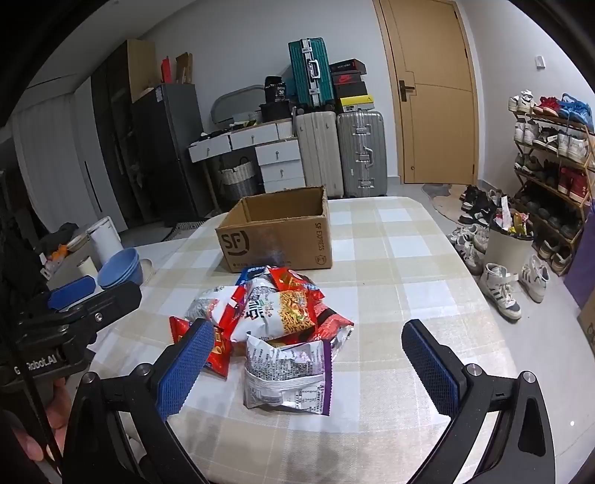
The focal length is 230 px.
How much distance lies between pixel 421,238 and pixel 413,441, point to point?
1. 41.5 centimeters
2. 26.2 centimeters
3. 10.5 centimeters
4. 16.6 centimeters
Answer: 1.
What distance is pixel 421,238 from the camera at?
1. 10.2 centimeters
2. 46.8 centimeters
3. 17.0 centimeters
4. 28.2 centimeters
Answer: 2.
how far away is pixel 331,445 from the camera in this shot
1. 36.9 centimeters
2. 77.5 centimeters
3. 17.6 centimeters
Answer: 3.
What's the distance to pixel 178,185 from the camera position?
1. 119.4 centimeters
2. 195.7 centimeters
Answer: 2.
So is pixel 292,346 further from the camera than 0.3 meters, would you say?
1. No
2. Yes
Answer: 1.
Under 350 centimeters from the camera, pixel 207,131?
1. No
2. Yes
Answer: 2.
